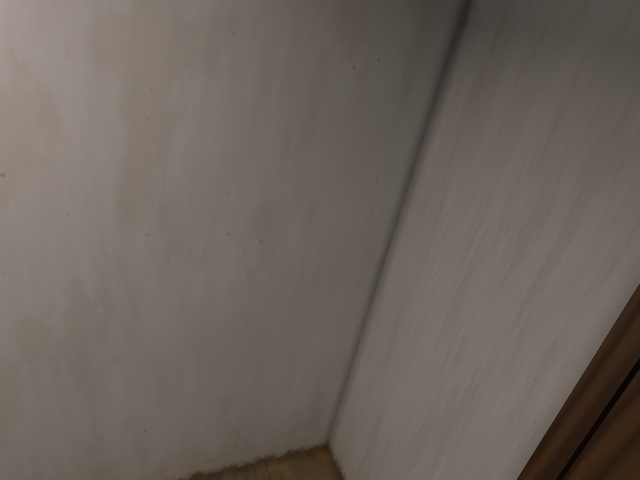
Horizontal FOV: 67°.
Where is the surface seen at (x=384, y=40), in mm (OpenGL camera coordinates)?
(151, 466, -1139)

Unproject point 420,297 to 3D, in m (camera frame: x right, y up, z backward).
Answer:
(0.282, -0.162, -1.370)

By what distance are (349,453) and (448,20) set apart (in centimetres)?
145.2

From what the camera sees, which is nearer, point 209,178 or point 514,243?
point 514,243

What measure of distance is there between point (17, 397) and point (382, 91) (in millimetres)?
1210

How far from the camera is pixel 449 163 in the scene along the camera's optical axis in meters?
1.25

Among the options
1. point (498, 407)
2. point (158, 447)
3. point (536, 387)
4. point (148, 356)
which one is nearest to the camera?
point (536, 387)

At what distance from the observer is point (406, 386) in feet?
4.74

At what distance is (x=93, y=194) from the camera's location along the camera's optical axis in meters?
1.06

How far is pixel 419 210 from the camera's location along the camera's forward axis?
4.467 feet

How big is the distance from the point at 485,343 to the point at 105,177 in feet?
3.08

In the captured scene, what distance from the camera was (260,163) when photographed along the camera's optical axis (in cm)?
117.8

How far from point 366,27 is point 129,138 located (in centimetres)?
57.9

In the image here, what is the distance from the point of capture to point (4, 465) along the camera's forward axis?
1.35 metres

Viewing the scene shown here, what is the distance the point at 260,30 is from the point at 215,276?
0.62m

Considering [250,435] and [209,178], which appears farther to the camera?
[250,435]

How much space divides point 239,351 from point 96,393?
405 millimetres

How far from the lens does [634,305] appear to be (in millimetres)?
787

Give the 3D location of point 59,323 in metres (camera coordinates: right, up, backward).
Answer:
(-0.635, -0.204, -1.188)

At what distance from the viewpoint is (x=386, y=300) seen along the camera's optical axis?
1.52 metres

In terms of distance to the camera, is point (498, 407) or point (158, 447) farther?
point (158, 447)

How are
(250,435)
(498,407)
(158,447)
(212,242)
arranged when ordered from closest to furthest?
(498,407)
(212,242)
(158,447)
(250,435)

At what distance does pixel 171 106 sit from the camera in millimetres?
1027
